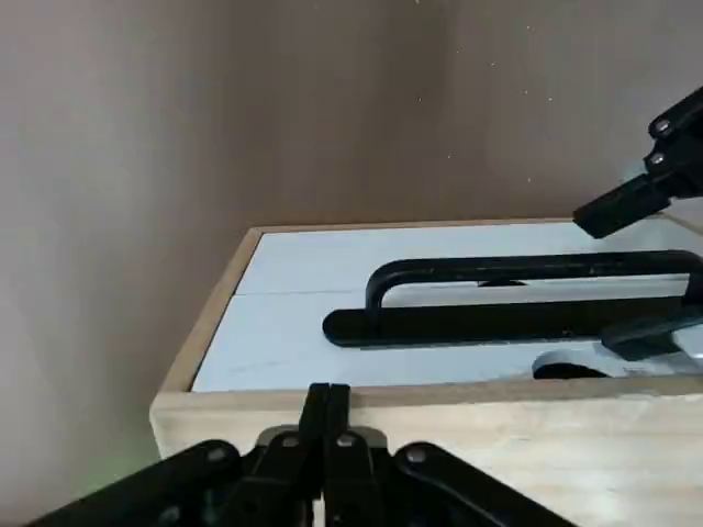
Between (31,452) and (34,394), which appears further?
(31,452)

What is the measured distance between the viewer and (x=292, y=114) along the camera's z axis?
0.31 metres

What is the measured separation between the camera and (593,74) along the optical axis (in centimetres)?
30.0

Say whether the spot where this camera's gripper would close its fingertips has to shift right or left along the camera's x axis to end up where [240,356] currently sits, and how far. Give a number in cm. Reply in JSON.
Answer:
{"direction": "left", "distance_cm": 4.2}

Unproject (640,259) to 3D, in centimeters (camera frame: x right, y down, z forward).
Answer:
(12.4, -0.4, 18.3)

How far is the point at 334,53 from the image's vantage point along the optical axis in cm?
29.2

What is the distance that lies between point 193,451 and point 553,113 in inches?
12.66

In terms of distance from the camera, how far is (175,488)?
0.300ft

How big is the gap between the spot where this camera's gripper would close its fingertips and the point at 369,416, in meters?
0.02

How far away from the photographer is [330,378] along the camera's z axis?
176mm

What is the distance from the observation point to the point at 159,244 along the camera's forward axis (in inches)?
13.75

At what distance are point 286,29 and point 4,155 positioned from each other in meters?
0.23

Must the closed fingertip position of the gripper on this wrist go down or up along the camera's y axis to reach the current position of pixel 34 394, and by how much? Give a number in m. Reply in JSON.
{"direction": "down", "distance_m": 0.072}

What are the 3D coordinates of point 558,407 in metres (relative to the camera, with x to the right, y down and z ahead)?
(0.077, 0.052, 0.160)

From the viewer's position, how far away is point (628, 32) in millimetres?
289

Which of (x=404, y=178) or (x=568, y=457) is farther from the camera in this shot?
(x=404, y=178)

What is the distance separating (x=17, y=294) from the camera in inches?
14.43

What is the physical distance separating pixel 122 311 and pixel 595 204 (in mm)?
371

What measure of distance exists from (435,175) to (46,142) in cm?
29.2

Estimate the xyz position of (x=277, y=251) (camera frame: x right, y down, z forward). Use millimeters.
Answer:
(-53, -12, 297)

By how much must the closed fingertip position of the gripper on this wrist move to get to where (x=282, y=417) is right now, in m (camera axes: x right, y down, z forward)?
(-0.018, 0.006, 0.005)

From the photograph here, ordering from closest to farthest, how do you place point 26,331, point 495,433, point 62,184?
point 495,433
point 62,184
point 26,331

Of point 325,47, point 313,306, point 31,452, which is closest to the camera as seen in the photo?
point 313,306

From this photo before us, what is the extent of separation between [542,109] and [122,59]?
299 mm

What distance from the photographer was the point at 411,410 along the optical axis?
6.29 inches

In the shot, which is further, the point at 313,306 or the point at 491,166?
the point at 491,166
